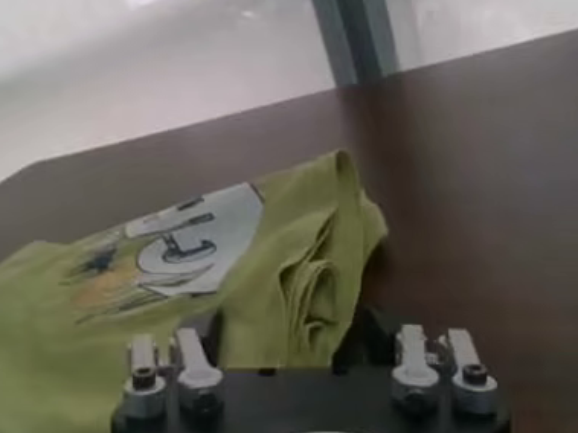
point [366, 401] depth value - 148 millimeters
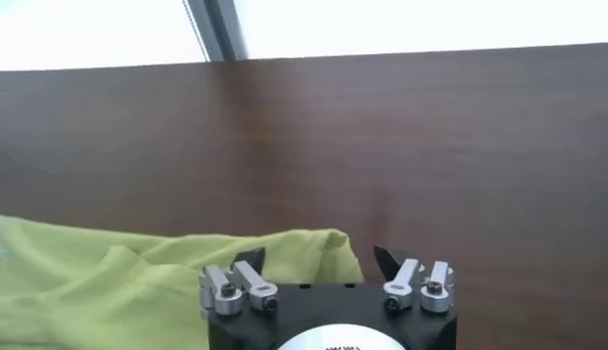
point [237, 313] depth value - 145 millimeters
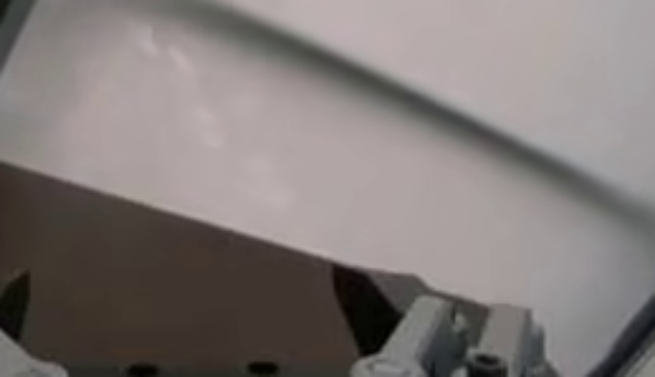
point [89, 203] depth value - 653 millimeters
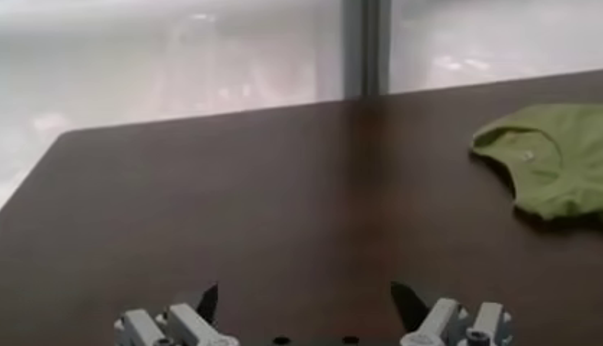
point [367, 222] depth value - 470 millimeters
